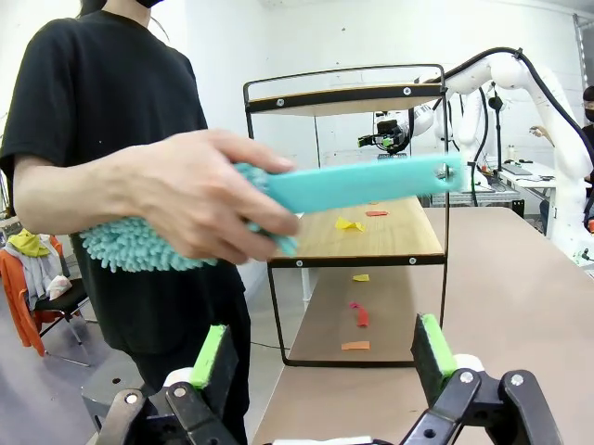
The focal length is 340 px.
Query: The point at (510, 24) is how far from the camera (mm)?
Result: About 2466 millimeters.
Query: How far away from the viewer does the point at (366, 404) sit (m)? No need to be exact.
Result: The camera is 0.35 meters from the point at (366, 404).
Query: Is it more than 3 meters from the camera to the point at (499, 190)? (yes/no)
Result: No.
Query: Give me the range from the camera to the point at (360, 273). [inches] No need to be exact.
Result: Approximately 27 inches.
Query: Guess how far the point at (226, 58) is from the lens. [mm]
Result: The point at (226, 58) sits about 2294 millimeters away.
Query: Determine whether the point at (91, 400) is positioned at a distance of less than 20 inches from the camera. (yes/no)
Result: No.
